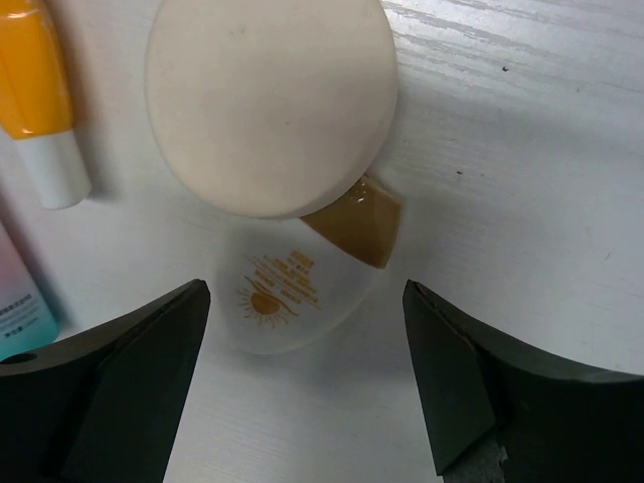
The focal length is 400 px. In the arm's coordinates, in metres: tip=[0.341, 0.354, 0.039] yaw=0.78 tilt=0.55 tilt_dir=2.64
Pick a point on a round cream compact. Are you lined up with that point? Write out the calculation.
Round cream compact: pixel (272, 95)
Where the gripper would land: (305, 291)
Error right in the image: about -0.009 m
Error up in the image: about 0.069 m
Image right, in the arm's axes = (cos(yaw), sin(yaw)) = (cos(0.78), sin(0.78)) = (0.711, 0.703)
Image up, in the arm's axes = (-sin(yaw), cos(yaw)) = (-0.703, 0.711)
Move = error right * image right + error up * image up = -0.009 * (0.711, 0.703) + 0.069 * (-0.703, 0.711) = (-0.055, 0.043) m
New position = tip + move = (0.341, 0.354) + (-0.055, 0.043) = (0.286, 0.397) m
Length of the move = sqrt((-0.055)^2 + 0.043^2) = 0.070 m
Lined up (within 0.02 m)? 0.070 >= 0.02, so no
